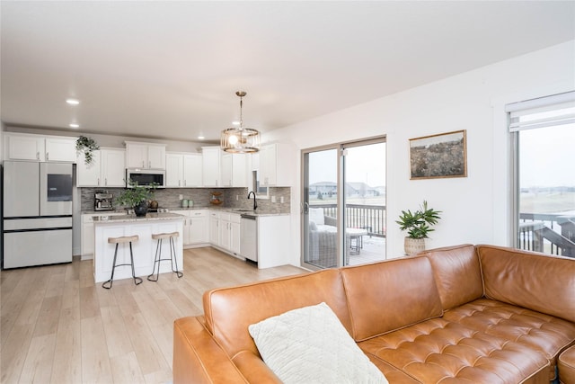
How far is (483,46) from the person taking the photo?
2.48 metres

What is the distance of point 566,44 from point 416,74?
3.71 feet

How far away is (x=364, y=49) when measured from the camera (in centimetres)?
253

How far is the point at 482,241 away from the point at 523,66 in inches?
63.0

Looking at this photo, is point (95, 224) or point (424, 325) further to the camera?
point (95, 224)

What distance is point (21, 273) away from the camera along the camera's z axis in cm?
476

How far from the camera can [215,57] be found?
2662mm

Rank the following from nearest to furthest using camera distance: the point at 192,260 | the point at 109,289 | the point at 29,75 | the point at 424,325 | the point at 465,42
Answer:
1. the point at 424,325
2. the point at 465,42
3. the point at 29,75
4. the point at 109,289
5. the point at 192,260

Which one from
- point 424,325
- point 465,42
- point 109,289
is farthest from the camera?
point 109,289

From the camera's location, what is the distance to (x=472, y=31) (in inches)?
88.7

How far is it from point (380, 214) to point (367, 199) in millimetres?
308

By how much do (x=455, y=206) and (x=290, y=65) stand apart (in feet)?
7.14

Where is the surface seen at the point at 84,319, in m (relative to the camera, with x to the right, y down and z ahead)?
(-2.07, 1.30, 3.06)

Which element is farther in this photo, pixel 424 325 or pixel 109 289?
pixel 109 289

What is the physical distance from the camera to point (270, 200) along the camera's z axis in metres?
5.93

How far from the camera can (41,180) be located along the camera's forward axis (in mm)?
5184

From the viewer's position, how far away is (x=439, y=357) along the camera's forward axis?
1535mm

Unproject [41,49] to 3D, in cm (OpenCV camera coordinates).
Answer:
(-205, -119, 250)

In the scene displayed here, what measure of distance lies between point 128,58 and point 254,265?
12.3 feet

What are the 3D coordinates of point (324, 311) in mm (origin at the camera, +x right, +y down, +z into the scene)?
(176, 565, 1417)

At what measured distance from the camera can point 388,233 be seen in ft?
12.3

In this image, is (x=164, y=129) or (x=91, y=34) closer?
(x=91, y=34)

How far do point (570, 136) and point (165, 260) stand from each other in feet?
17.1
